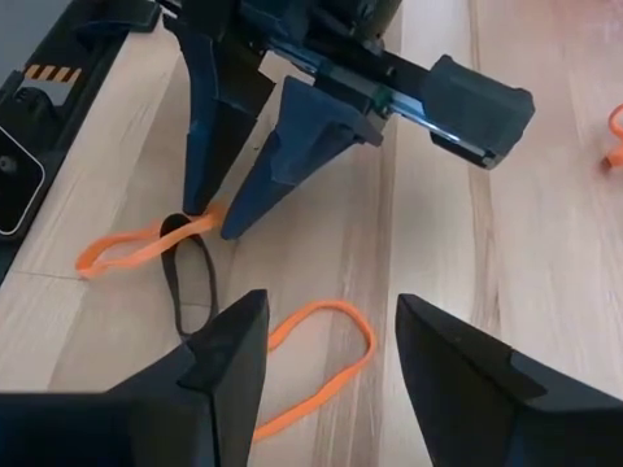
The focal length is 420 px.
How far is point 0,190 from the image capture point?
7.50 inches

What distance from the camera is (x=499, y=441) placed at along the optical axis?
6.3cm

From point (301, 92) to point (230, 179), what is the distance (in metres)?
0.087

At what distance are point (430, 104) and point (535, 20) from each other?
0.196 metres

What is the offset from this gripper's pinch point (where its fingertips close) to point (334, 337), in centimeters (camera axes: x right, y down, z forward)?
(0.3, 2.5, 6.9)

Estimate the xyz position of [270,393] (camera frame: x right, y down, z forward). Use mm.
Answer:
(-17, 65, 169)

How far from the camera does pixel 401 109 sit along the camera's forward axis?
0.510 ft

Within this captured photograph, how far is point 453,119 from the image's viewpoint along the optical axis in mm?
131

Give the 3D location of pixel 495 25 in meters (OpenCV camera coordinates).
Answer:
(0.116, -0.132, 0.268)

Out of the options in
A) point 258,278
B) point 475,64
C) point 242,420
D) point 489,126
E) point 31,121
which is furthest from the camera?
point 475,64

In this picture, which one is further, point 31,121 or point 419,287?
point 31,121

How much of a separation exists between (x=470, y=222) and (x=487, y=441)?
0.149 m

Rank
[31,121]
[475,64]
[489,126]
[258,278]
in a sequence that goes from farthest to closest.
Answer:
[475,64] > [31,121] > [258,278] > [489,126]

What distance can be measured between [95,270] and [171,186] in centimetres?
5.8

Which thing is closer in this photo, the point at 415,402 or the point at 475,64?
the point at 415,402

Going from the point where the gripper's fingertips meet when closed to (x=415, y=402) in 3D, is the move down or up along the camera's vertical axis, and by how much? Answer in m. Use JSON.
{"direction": "down", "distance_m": 0.018}

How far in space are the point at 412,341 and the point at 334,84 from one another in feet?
0.318

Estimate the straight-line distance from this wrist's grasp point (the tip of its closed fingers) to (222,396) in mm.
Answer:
52

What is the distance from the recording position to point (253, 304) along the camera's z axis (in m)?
0.094

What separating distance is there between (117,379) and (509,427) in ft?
0.530

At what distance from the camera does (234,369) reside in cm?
6.7

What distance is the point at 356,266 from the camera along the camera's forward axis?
0.635 ft

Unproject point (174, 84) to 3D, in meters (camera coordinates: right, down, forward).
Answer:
(-0.085, -0.092, 0.256)

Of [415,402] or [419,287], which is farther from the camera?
[419,287]

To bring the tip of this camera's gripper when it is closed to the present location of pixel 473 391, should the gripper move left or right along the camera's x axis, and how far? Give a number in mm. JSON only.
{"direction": "right", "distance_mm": 20}

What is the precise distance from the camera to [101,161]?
9.05 inches

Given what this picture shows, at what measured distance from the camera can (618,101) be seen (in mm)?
233
